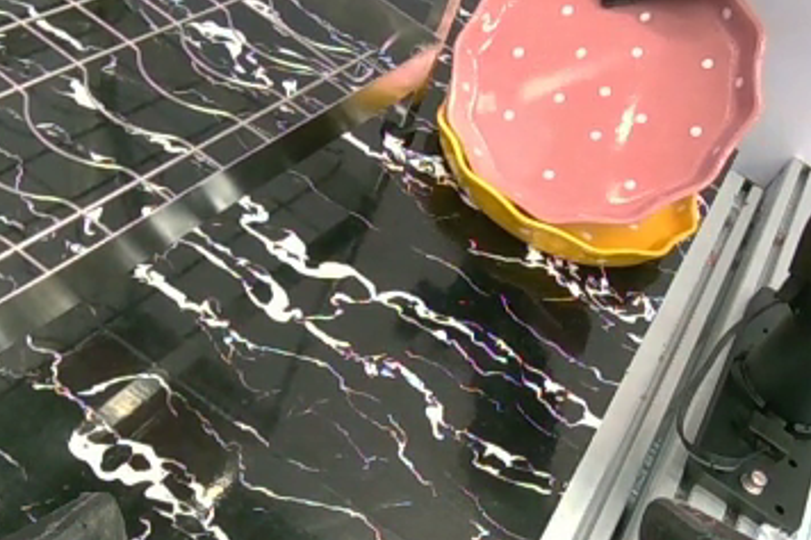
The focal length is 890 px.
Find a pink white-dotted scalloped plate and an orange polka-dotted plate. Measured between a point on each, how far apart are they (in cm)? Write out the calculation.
Pink white-dotted scalloped plate: at (595, 112), depth ≈ 57.8 cm
Orange polka-dotted plate: at (595, 247), depth ≈ 55.4 cm
Offset across the image ≈ 9.2 cm
Depth offset = 57.8 − 55.4 = 2.4 cm
Total distance = √(offset across the image² + depth offset²) = √(9.2² + 2.4²) = 9.5 cm
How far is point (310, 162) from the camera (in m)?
0.555
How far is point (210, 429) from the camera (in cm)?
41.7
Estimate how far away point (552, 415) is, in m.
0.494
